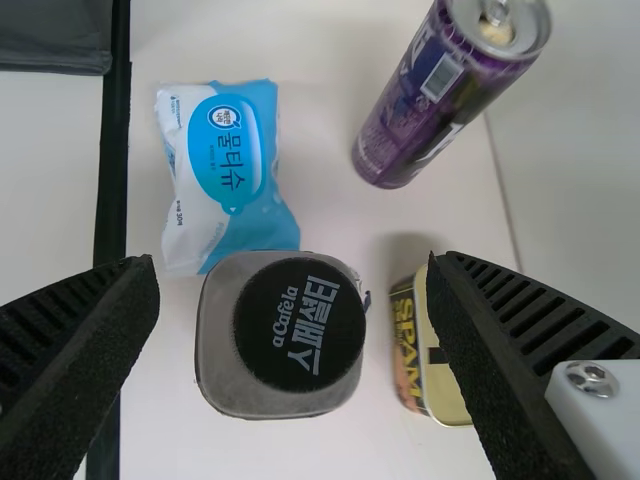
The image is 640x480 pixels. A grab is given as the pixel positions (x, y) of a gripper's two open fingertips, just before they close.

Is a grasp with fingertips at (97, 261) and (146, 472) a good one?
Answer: No

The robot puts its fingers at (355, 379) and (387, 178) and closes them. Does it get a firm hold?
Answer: No

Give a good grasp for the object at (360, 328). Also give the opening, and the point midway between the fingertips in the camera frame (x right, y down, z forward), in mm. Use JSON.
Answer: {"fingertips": [[168, 331], [370, 333]], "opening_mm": 77, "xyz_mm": [-18, 36, 150]}

